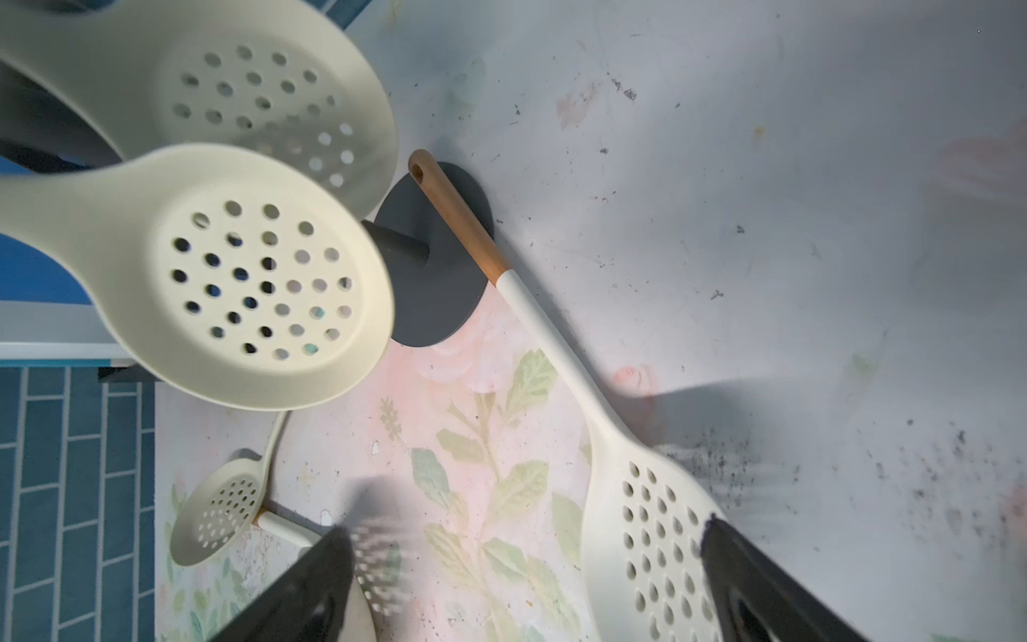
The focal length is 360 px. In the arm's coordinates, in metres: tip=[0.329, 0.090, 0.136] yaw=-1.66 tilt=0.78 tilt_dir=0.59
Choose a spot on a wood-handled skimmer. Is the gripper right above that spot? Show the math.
Wood-handled skimmer: pixel (555, 344)
Where the gripper would land: (632, 459)
Gap right in the picture ≈ -0.043 m
Gap up in the picture ≈ 0.058 m
Picture right, in the arm's axes = (cos(yaw), sin(yaw)) = (cos(-1.66), sin(-1.66)) = (-0.089, -0.996)
Picture up, in the arm's axes = (-sin(yaw), cos(yaw)) = (0.996, -0.089)
Move = gap right × picture right + gap up × picture up = -0.043 × (-0.089, -0.996) + 0.058 × (0.996, -0.089) = (0.062, 0.038) m
Goal = tip + move = (0.329, 0.090) + (0.062, 0.038) = (0.391, 0.128) m
Distance to move = √(0.062² + 0.038²) = 0.073 m
Lined up (within 0.02 m)? 0.073 ≥ 0.02, so no
